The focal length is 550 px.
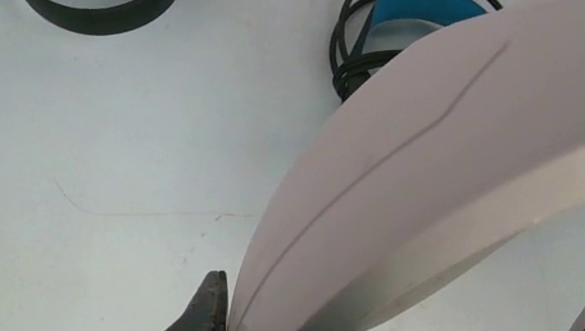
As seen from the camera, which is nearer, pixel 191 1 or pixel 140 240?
pixel 140 240

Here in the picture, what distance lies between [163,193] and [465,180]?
41.7 cm

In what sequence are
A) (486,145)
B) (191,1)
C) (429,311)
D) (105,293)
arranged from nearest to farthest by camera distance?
(486,145), (105,293), (429,311), (191,1)

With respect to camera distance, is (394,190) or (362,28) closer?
(394,190)

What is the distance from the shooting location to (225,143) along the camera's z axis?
487 millimetres

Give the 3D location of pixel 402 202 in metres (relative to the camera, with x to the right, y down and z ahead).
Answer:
(0.014, 0.005, 0.071)

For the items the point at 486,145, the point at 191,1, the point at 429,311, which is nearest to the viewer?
the point at 486,145

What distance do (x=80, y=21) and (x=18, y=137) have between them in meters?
0.109

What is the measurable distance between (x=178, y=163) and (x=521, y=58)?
421 millimetres

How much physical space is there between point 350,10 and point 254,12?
9.1 centimetres

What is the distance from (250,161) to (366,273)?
1.375ft

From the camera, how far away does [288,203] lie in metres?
0.092

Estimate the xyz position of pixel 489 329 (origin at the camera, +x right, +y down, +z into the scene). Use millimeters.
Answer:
(174, 145, 484)

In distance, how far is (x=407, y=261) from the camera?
0.069 meters

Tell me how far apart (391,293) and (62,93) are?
0.459m

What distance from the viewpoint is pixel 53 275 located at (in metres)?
0.424

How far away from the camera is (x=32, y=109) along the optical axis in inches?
18.18

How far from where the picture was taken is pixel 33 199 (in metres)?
0.439

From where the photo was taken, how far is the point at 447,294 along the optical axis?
0.486 m

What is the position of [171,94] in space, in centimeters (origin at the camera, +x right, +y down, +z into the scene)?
(-10.8, -6.2, 49.1)

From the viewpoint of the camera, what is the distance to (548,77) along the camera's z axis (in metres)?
0.068

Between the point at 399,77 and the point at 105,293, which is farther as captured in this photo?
the point at 105,293

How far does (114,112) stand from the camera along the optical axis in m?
0.476
